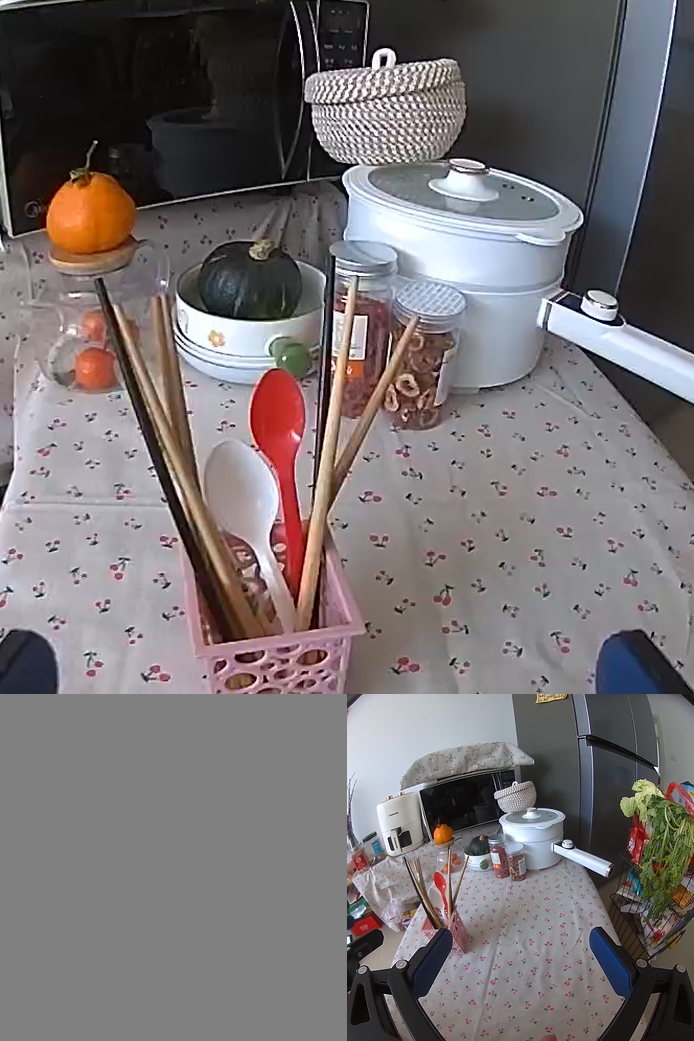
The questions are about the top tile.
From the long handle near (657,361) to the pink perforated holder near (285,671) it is 16.4 in.
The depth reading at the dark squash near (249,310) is 22.7 in.
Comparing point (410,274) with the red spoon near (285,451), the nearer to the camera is the red spoon near (285,451).
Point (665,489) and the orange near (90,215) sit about 21.7 in from each other.
